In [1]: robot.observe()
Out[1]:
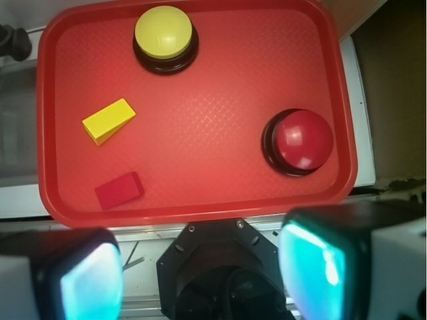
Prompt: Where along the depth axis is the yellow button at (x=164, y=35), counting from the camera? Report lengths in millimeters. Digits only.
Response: 244

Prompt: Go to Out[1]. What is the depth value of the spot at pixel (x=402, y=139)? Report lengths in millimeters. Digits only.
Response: 237

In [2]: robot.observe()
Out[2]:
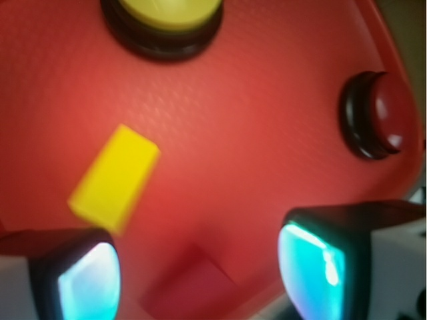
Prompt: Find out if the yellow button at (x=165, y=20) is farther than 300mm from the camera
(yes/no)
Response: no

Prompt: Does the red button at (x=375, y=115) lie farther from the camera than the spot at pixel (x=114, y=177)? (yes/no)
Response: yes

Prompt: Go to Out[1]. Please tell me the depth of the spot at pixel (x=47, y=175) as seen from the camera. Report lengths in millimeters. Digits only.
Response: 261

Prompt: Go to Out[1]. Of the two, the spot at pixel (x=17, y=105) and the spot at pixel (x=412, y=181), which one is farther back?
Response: spot at pixel (x=17, y=105)

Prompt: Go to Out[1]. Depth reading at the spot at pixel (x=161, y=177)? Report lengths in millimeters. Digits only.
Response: 275

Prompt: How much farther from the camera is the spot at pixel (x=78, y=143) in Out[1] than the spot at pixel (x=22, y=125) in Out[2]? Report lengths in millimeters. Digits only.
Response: 142

